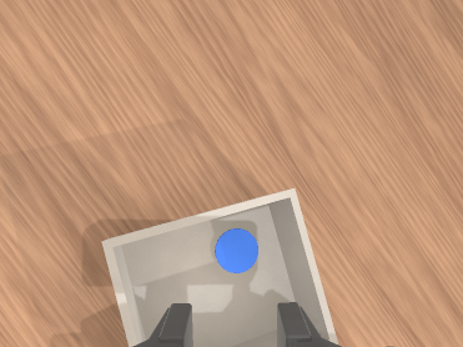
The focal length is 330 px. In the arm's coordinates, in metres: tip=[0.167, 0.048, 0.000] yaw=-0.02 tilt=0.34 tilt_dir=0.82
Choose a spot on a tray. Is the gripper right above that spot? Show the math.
Tray: pixel (217, 291)
Where the gripper would land: (196, 286)
Gap right in the image ≈ 0.012 m
Gap up in the image ≈ -0.004 m
Image right, in the arm's axes = (cos(yaw), sin(yaw)) = (cos(-0.02), sin(-0.02)) = (1.000, -0.020)
Image up, in the arm's axes = (-sin(yaw), cos(yaw)) = (0.020, 1.000)
Move = gap right × image right + gap up × image up = 0.012 × (1.000, -0.020) + (-0.004) × (0.020, 1.000) = (0.012, -0.004) m
Goal = tip + move = (0.167, 0.048) + (0.012, -0.004) = (0.179, 0.044) m
Distance to move = √(0.012² + (-0.004)²) = 0.013 m
Lined up (within 0.02 m)? 0.013 < 0.02, so yes
